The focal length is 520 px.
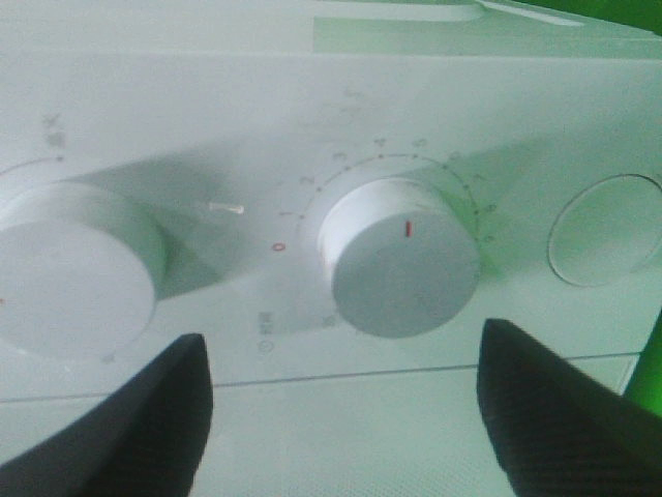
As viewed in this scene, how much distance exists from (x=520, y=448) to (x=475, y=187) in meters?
0.06

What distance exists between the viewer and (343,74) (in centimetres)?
11.2

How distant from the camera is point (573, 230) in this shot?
0.14 m

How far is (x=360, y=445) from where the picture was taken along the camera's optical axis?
17.7cm

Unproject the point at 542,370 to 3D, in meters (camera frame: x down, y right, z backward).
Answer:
(0.026, 0.039, -0.097)

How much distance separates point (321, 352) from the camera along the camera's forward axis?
0.15 metres

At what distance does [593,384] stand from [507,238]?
0.162 feet

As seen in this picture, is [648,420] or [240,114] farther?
[240,114]

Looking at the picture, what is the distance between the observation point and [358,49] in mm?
115

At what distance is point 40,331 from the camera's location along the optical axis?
115 mm

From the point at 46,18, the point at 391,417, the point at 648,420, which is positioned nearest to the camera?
the point at 648,420

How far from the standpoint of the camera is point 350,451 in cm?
17.9

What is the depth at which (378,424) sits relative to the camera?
0.17 metres

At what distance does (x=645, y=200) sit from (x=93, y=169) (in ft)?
0.45

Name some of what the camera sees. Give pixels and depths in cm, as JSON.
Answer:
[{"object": "dial knob", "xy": [398, 258], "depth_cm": 11.9}, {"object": "round button", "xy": [605, 229], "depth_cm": 13.9}]

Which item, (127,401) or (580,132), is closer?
(127,401)

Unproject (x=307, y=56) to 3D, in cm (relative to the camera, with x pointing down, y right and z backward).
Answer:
(-3.6, -0.5, -11.0)

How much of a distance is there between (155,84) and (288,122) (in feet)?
0.09
